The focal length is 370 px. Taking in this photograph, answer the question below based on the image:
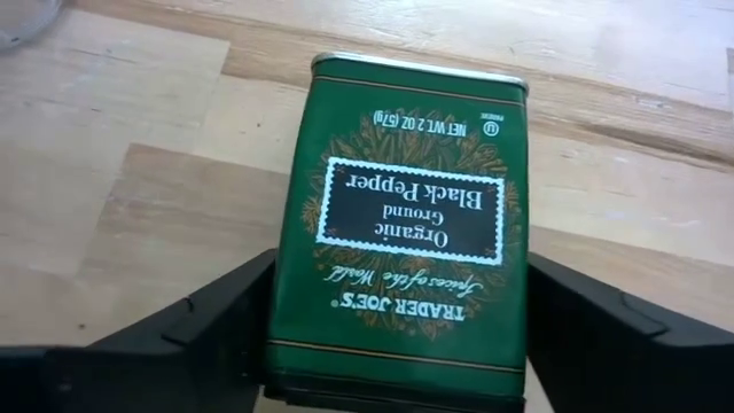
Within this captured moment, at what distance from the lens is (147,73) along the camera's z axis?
127mm

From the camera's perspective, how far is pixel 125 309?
0.355ft

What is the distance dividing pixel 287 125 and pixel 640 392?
11.3 centimetres

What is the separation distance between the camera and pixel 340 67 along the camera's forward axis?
0.095 meters

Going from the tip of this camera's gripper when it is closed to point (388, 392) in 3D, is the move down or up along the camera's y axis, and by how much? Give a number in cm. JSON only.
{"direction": "down", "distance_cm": 2.0}

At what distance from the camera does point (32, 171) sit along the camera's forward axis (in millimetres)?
116

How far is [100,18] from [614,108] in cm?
18.6

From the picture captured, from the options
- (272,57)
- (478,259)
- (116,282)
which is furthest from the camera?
(272,57)

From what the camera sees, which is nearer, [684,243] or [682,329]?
[682,329]

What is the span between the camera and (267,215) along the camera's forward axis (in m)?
0.118

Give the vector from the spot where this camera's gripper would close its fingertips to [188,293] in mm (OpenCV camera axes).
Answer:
(-62, 7, 1)

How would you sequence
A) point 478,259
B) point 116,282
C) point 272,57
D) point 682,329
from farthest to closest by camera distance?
point 272,57, point 116,282, point 478,259, point 682,329

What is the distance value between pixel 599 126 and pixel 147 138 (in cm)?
15.5

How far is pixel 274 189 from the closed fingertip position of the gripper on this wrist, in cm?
4.7

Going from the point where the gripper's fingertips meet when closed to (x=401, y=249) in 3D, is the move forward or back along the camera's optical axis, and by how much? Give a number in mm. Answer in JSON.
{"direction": "back", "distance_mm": 25}

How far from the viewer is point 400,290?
0.268ft

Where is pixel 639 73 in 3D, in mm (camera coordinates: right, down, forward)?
(104, -50, 141)

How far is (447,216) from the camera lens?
3.41 inches

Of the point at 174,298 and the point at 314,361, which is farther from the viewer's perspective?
the point at 174,298

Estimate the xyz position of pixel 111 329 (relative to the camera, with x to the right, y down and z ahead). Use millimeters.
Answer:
(-72, 35, 106)

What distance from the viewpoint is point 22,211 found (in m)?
0.113

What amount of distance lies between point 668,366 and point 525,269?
0.102 feet

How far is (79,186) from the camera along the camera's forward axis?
0.116 metres

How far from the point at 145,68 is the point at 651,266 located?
0.182m

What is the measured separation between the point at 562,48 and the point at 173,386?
160 millimetres

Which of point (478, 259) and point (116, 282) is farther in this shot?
point (116, 282)

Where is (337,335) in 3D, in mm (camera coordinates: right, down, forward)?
(-6, 27, 79)
